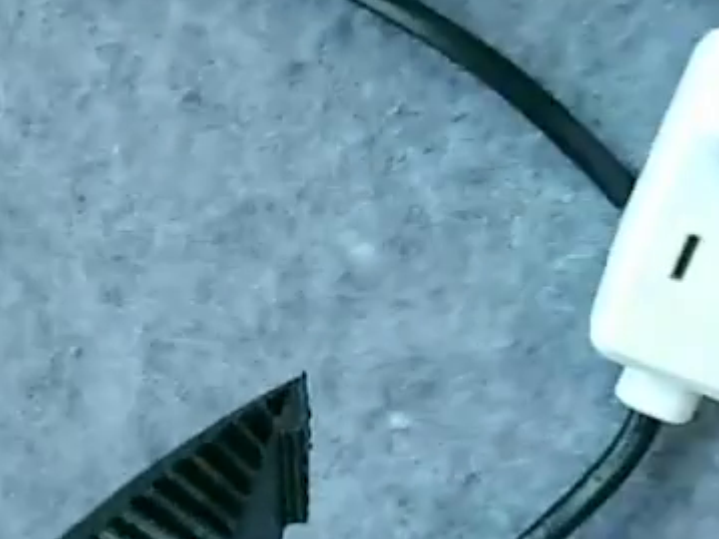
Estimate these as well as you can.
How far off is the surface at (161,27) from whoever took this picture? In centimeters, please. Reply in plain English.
Depth: 16.2 cm.

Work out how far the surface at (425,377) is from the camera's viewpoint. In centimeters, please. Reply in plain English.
15.8 cm, roughly.

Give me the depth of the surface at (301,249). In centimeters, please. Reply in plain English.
Approximately 16.1 cm.

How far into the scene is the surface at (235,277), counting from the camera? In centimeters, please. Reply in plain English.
16.5 cm.

